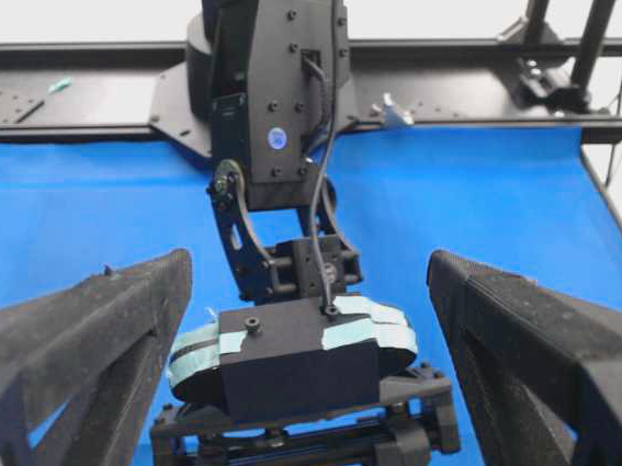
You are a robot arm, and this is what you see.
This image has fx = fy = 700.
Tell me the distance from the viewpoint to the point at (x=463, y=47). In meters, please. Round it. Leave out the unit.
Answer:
0.81
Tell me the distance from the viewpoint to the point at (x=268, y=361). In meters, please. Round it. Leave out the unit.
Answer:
0.24
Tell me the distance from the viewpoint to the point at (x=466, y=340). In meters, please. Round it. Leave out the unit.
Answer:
0.14
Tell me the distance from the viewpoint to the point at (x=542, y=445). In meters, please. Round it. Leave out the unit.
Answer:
0.12
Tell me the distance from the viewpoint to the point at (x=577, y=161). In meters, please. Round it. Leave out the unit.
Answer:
0.67
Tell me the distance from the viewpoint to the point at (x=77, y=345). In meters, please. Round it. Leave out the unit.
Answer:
0.10
